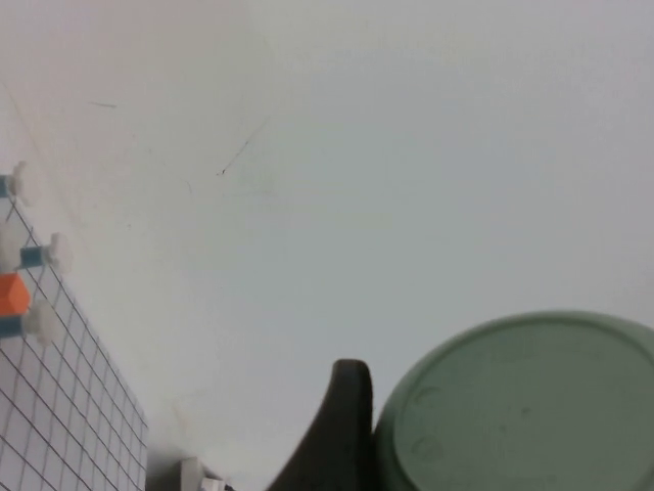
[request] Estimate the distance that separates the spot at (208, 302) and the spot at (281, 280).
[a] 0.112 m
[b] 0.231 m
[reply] [a] 0.112 m
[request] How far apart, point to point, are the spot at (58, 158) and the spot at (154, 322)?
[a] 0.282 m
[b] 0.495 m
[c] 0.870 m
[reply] [a] 0.282 m
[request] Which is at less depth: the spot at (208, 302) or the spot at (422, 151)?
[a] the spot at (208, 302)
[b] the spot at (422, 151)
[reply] [b] the spot at (422, 151)
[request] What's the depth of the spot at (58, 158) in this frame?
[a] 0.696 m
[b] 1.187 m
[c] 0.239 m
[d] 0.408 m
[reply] [a] 0.696 m
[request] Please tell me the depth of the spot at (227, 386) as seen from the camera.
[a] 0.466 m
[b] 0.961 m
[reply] [b] 0.961 m
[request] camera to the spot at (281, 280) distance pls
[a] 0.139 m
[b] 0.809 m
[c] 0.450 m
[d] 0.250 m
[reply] [b] 0.809 m
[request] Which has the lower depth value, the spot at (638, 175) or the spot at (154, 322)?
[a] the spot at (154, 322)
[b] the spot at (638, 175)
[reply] [b] the spot at (638, 175)
